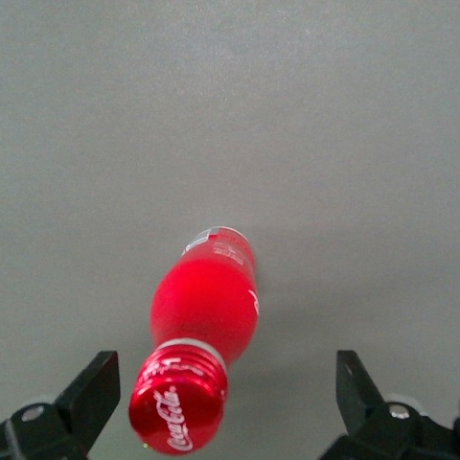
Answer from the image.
In a depth image where larger numbers mean farther from the camera, which would have the smaller value, the red cap at (179, 393) or the bottle at (205, 309)?
the red cap

For which would a laser rangefinder at the camera measure a shorter light flight time: the red cap at (179, 393) or the bottle at (205, 309)?
the red cap

